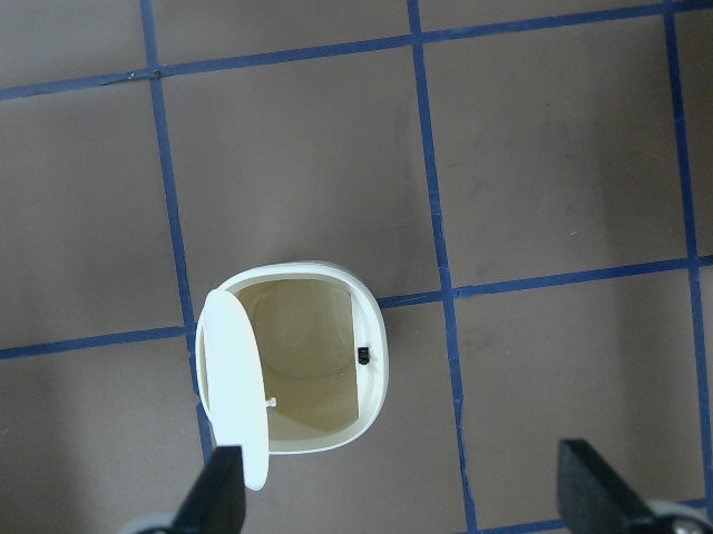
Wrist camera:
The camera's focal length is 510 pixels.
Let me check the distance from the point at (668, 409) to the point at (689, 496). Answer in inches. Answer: 3.6 inches.
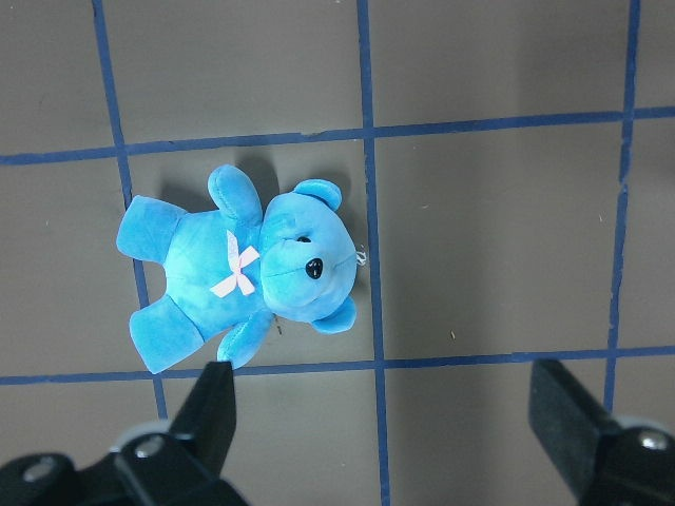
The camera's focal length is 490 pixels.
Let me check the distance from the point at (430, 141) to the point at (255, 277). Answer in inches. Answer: 8.1 inches.
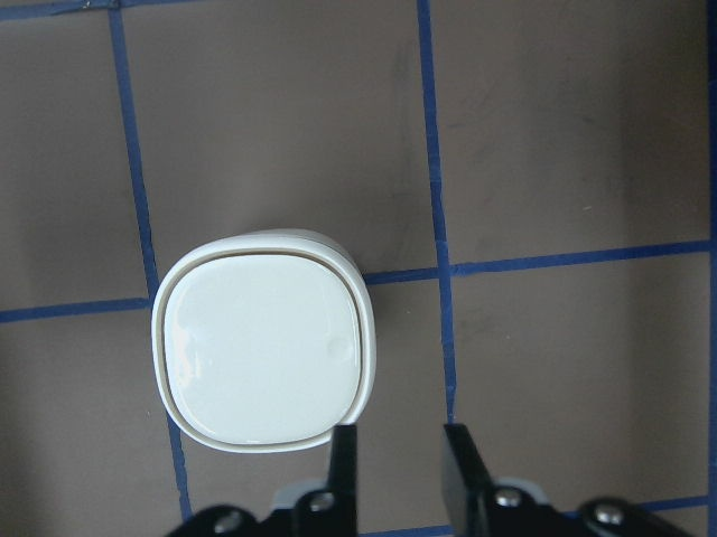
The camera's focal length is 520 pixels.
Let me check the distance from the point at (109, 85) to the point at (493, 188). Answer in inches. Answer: 12.5 inches.
